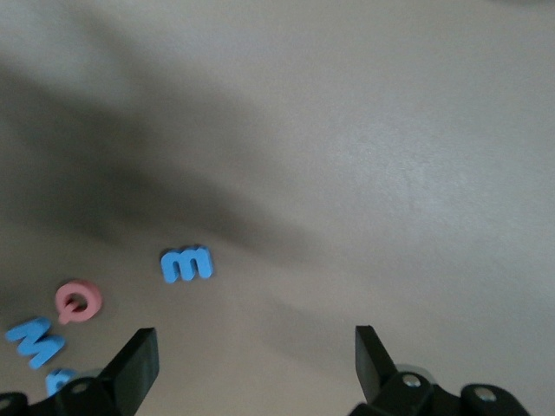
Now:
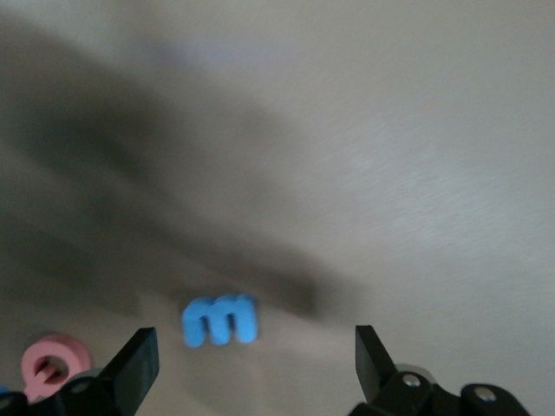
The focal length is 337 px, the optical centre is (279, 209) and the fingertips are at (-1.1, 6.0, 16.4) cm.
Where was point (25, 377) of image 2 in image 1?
[58, 307]
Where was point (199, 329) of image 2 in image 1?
[173, 271]
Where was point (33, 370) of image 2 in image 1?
[63, 303]
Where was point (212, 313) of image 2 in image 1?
[181, 259]
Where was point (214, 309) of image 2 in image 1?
[182, 256]
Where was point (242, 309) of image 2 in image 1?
[201, 256]
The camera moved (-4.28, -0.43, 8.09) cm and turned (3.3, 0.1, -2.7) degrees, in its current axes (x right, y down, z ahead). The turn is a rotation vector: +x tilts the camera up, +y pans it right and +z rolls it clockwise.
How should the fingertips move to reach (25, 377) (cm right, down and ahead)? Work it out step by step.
Match in image 1: (58, 307)
Lens distortion: small
Without the rotation = (58, 307) rotated by (-3.3, -0.1, 2.7) degrees = (48, 318)
Disparity in y = 318 - 377 = -59 px
Pixels from centre = 318 - 209 = 109 px
Depth = (focal length * move down - pixels from centre * move ahead) / disparity = (337 * (-0.43) - 109 * 8.09) / (-59) = (-144.91 - 881.81) / (-59) = -1026.72 / (-59) = 17.4 cm
Right of the camera = (x - centre x) * depth / focal length = (25 - 279) * 17.4 / 337 = -13.1 cm
Down from the camera = (y - centre y) * depth / focal length = (377 - 209) * 17.4 / 337 = 8.7 cm
Offset = (right, down, depth) - fingertips = (-13.1, 8.7, 17.4) - (-1.1, 6.0, 16.4) = (-12.0, 2.7, 1.0) cm
Between the fingers? no
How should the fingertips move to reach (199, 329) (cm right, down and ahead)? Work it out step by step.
Match in image 1: (173, 271)
Lens distortion: small
Without the rotation = (173, 271) rotated by (-3.3, -0.1, 2.7) degrees = (168, 286)
Disparity in y = 286 - 329 = -43 px
Pixels from centre = 286 - 209 = 77 px
Depth = (focal length * move down - pixels from centre * move ahead) / disparity = (337 * (-0.43) - 77 * 8.09) / (-43) = (-144.91 - 622.93) / (-43) = -767.84 / (-43) = 17.9 cm
Right of the camera = (x - centre x) * depth / focal length = (199 - 279) * 17.9 / 337 = -4.2 cm
Down from the camera = (y - centre y) * depth / focal length = (329 - 209) * 17.9 / 337 = 6.4 cm
Offset = (right, down, depth) - fingertips = (-4.2, 6.4, 17.9) - (-1.1, 6.0, 16.4) = (-3.1, 0.4, 1.5) cm
Between the fingers? maybe
